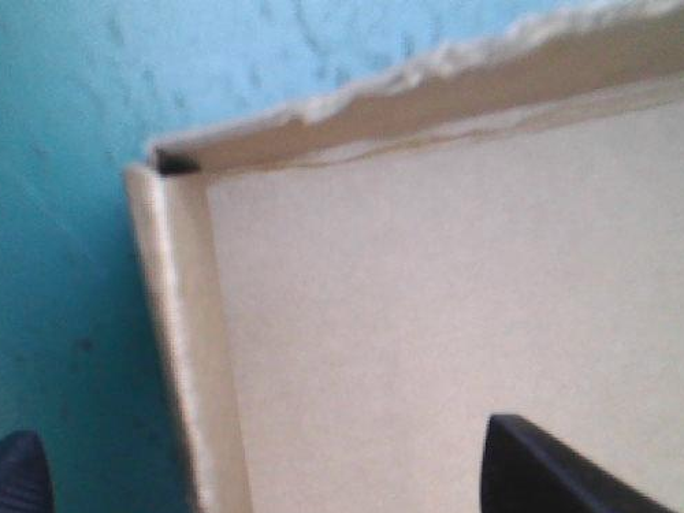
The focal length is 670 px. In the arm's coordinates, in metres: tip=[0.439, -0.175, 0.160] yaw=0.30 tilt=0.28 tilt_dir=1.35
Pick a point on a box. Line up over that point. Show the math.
Box: at (411, 253)
Spot straight below the gripper: (227, 378)
Offset right in the picture: about 0.054 m
Offset up in the picture: about 0.032 m
Picture right, in the arm's axes = (cos(yaw), sin(yaw)) = (cos(0.30), sin(0.30)) = (0.955, 0.296)
Picture up, in the arm's axes = (-sin(yaw), cos(yaw)) = (-0.296, 0.955)
Move = offset right * picture right + offset up * picture up = 0.054 * (0.955, 0.296) + 0.032 * (-0.296, 0.955) = (0.042, 0.047) m
New position = tip + move = (0.439, -0.175) + (0.042, 0.047) = (0.481, -0.128) m
Length of the move = sqrt(0.042^2 + 0.047^2) = 0.063 m
Lined up before moving (within 0.02 m)? 0.063 >= 0.02, so no
